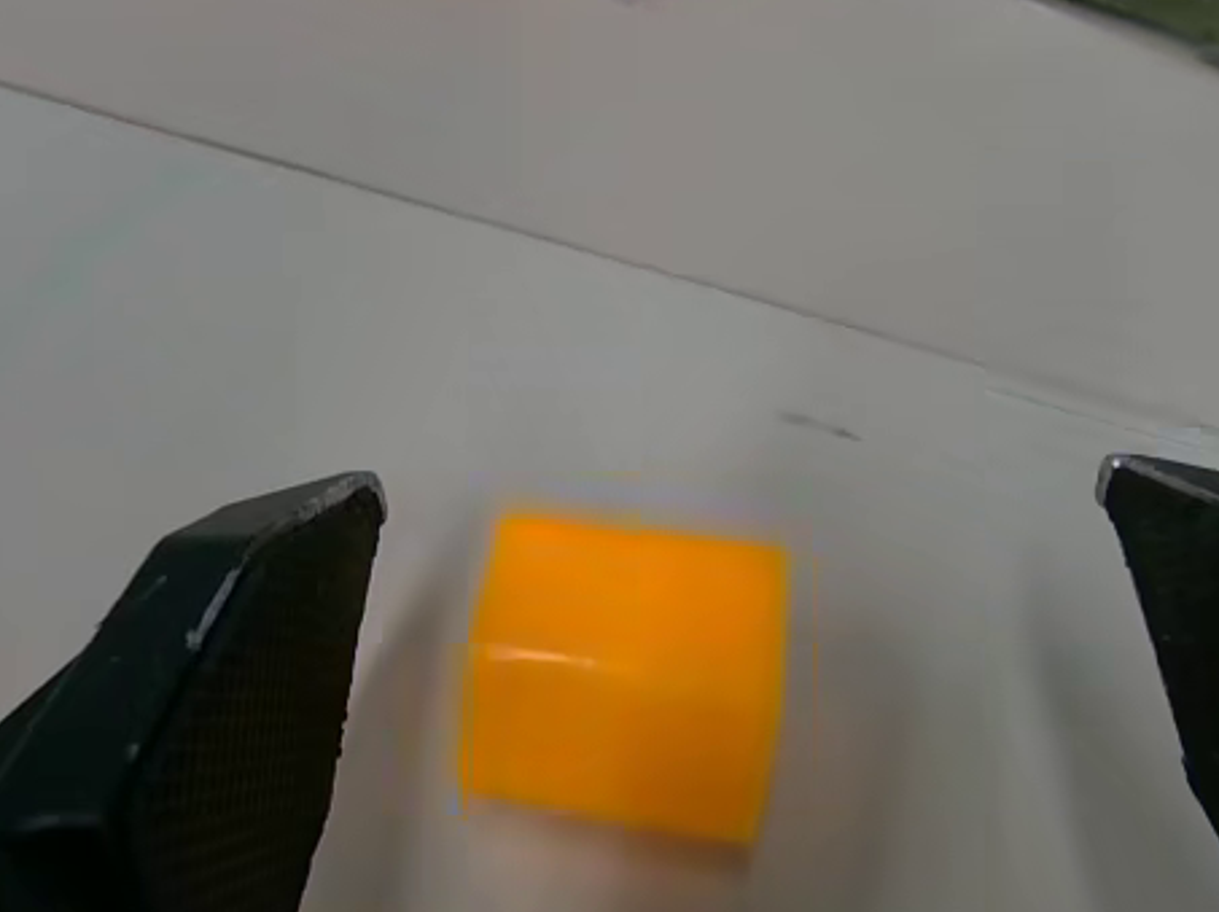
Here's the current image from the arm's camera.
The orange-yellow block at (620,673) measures 3.0 cm across.
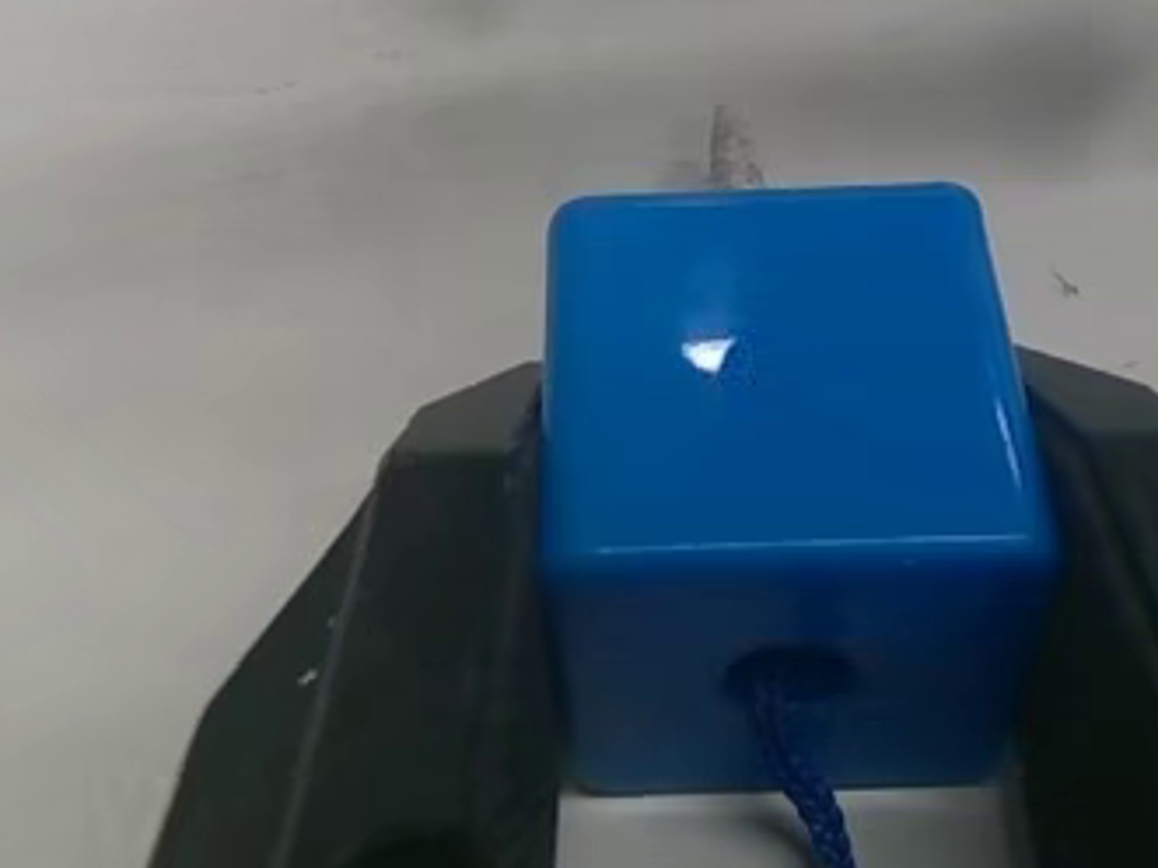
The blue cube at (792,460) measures 2.7 cm across.
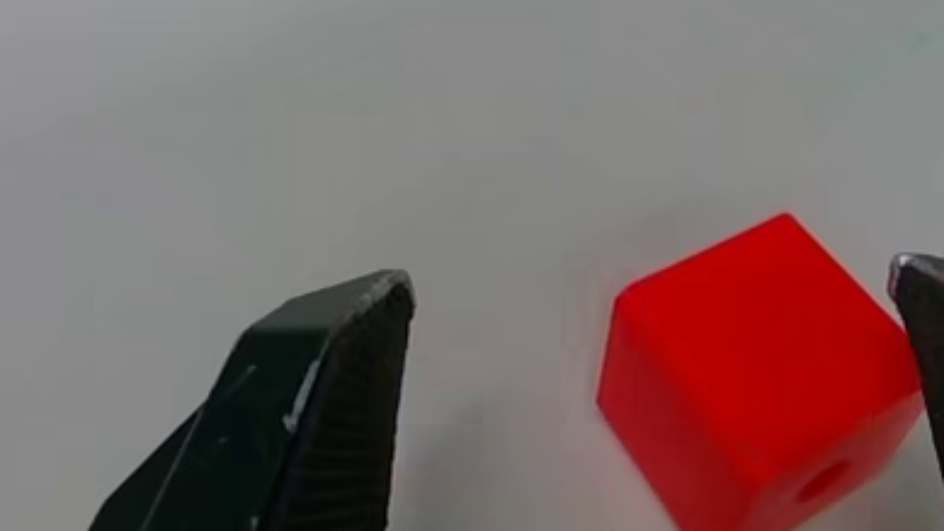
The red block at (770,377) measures 3.6 cm across.
